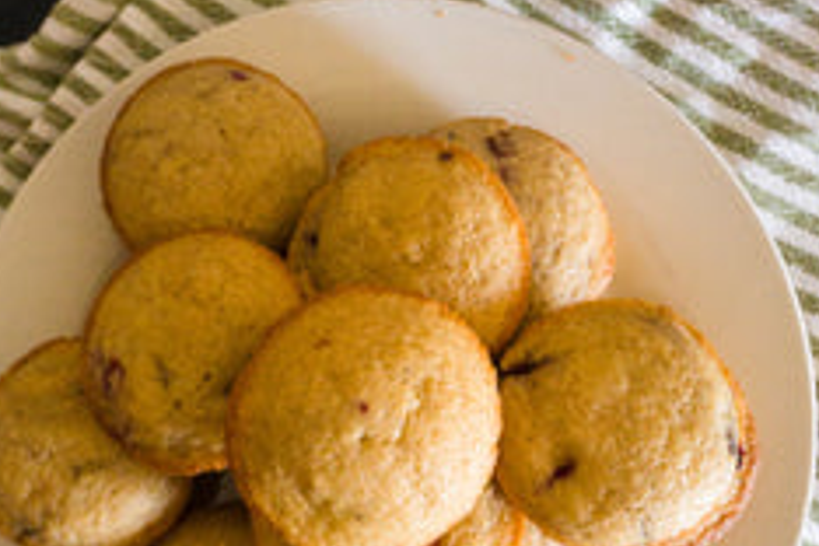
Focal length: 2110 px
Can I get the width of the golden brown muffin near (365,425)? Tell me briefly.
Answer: Best guess: 2.8 inches.
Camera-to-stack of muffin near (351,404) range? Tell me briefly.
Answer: 21.0 inches, roughly.
